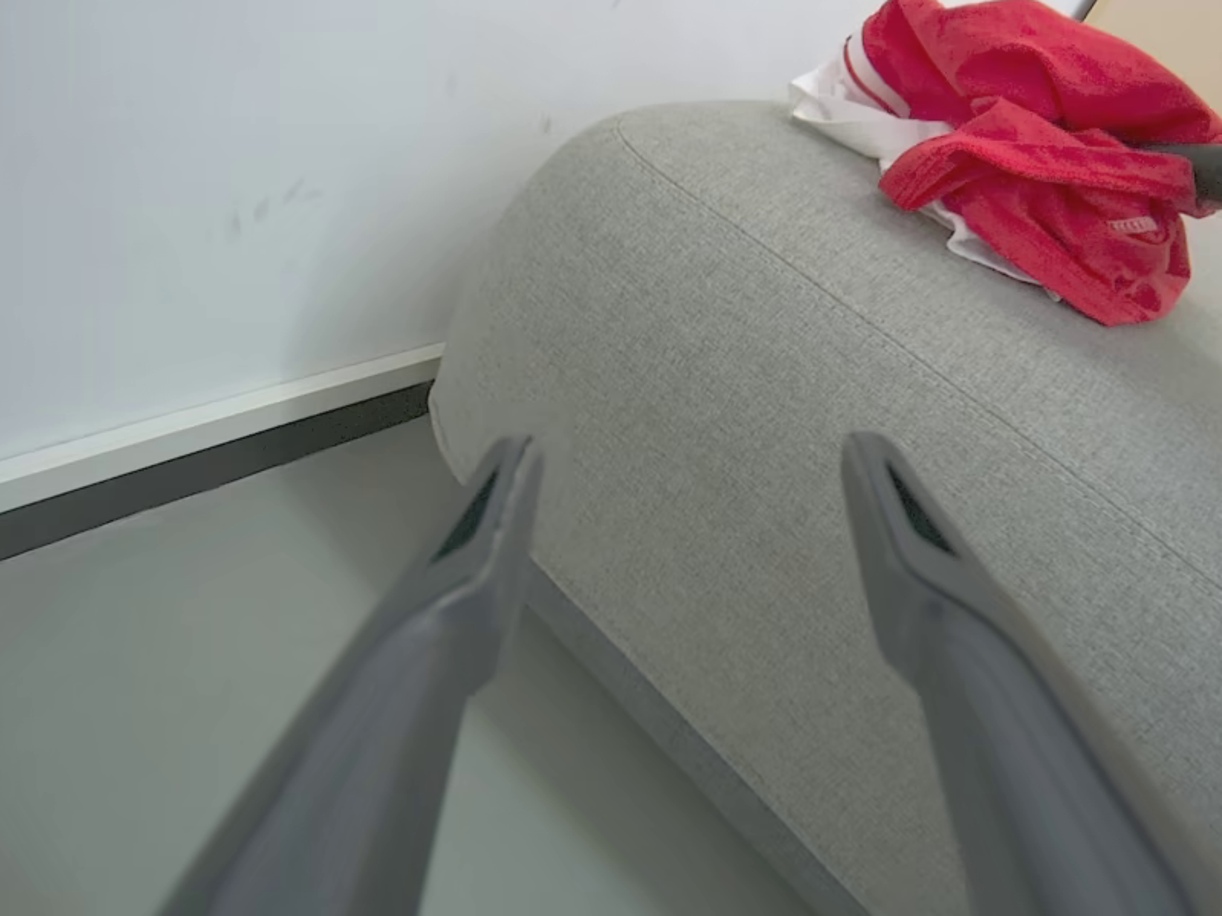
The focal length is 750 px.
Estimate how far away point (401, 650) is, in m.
0.071
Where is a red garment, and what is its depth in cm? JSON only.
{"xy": [1048, 92], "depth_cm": 33.1}
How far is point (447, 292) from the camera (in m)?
0.563
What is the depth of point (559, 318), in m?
0.370
